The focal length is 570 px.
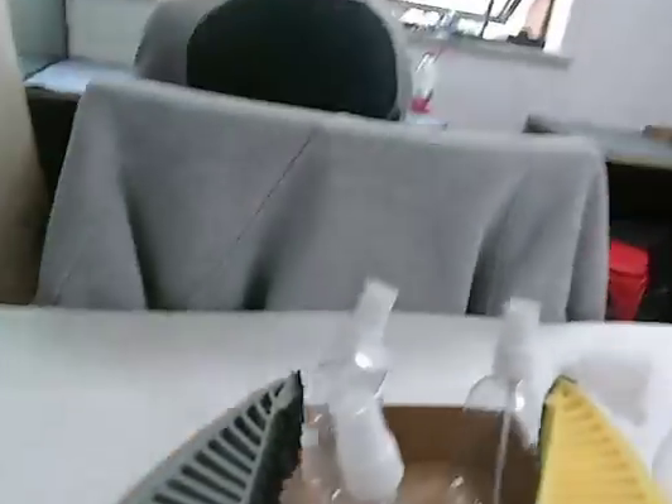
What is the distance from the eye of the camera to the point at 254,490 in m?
0.092

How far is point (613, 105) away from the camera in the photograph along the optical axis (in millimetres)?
1682

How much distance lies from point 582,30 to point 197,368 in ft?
5.240

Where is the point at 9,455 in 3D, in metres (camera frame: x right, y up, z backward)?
(-0.184, -0.114, -0.322)

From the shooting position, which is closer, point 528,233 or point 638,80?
point 528,233

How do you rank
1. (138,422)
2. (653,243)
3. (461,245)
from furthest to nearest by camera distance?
(653,243), (461,245), (138,422)

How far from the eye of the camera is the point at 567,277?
0.528m

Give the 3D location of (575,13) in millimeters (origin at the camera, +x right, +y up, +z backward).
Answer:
(661, 659, -1595)

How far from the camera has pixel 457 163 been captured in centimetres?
46.7

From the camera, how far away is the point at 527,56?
1615 millimetres

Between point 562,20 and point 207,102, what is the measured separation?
1526 millimetres

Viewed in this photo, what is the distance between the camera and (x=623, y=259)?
128.7cm

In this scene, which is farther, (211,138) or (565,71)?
(565,71)

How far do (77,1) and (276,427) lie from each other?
1766mm

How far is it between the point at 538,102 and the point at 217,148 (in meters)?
1.436

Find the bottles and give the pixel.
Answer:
[364, 397]

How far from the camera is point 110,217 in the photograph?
0.458 meters

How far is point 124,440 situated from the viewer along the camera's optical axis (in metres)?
0.346
